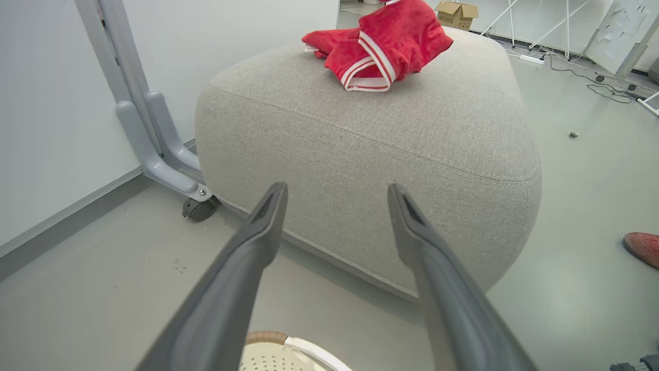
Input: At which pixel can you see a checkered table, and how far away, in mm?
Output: I can't find the checkered table in this picture.
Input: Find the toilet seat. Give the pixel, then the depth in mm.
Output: I can't see the toilet seat here.
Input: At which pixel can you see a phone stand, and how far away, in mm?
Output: I can't tell, because I don't see any phone stand.
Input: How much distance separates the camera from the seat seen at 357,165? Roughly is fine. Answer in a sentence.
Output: Its depth is about 320mm.
